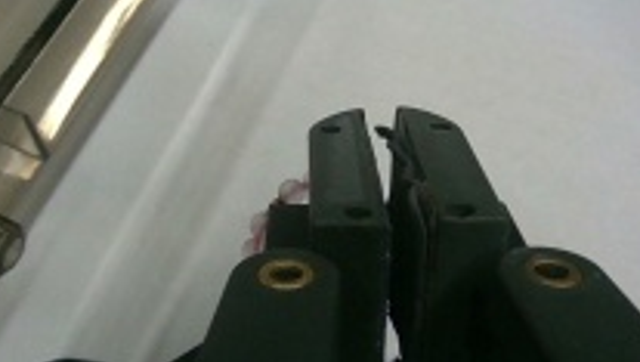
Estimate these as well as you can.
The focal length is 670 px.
Find the depth of pixel x=619, y=29. No need to be exact. Answer: Somewhere near 0.20 meters.
Between pixel x=332, y=249 and pixel x=258, y=17, what's closest to the camera? Answer: It looks like pixel x=332, y=249 is nearer.
What depth does the camera see pixel x=292, y=106 at? No need to be exact. Answer: Maybe 0.18 meters.
Find the distance between pixel x=554, y=307 and the camera. No need to be exact. Answer: Somewhere near 0.07 meters.
